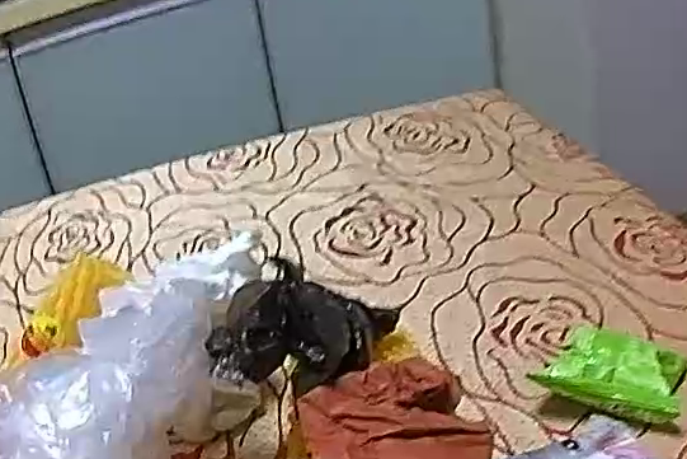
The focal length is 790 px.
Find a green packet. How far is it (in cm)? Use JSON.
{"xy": [611, 370], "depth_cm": 30.5}
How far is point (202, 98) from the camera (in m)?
1.087
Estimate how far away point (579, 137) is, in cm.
115.2
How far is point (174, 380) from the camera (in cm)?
25.8
